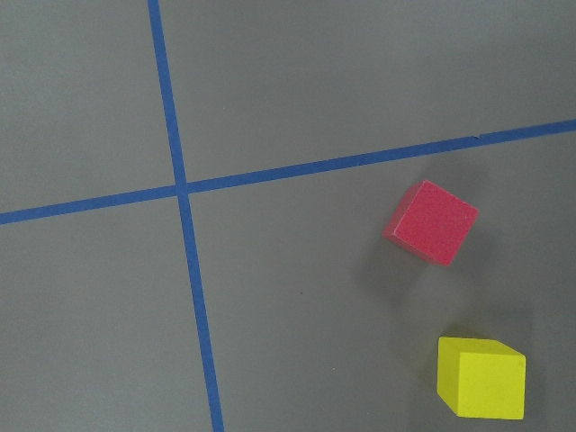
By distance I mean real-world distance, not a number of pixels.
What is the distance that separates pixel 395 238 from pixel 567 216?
0.16 m

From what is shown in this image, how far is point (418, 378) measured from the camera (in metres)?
0.37

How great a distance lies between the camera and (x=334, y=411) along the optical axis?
371 millimetres

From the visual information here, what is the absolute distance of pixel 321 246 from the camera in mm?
374

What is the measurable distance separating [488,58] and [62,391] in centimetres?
48.9

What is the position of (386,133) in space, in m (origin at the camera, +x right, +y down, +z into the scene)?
(0.089, -0.076, 0.376)

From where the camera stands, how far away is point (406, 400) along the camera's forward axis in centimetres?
36.9

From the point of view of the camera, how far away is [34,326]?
380 mm

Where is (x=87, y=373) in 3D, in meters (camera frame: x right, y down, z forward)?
(-0.181, 0.141, 0.378)

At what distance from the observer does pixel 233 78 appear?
0.38 metres

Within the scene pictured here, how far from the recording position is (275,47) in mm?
380

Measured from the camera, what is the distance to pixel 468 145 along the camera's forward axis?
37.3 cm

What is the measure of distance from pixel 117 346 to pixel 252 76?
27.3cm

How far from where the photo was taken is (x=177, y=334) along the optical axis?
377 millimetres

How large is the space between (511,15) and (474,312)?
26.9cm

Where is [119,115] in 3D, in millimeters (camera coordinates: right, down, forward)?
(-155, -94, 383)

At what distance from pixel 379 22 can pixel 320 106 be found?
93 millimetres

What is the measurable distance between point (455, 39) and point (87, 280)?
0.40 meters
